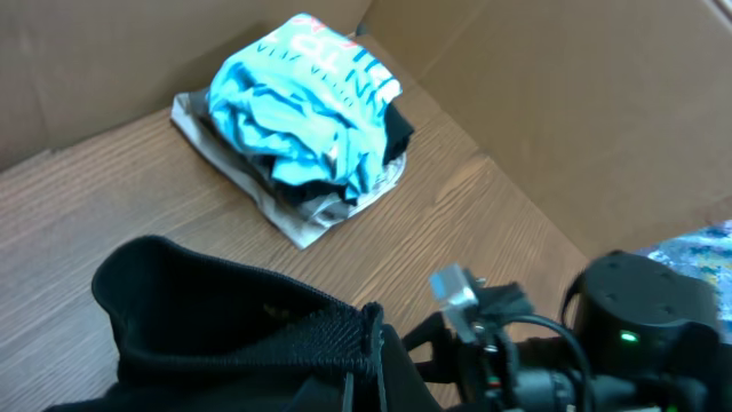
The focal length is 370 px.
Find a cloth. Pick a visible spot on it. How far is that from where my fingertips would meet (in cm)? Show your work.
Where the fingertips would meet: at (363, 338), depth ≈ 9.5 cm
Cloth: at (303, 92), depth ≈ 45.1 cm
Ahead = object depth − fingertip depth = 45.1 − 9.5 = 35.6 cm
Right of the fingertips ≈ -7.7 cm
Down from the fingertips ≈ -17.4 cm
Straight-line distance = √(ahead² + right² + down²) = √(35.6² + (-7.7)² + (-17.4)²) = 40.4 cm
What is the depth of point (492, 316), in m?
0.234
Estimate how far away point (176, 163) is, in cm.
49.6
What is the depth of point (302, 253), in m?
0.523
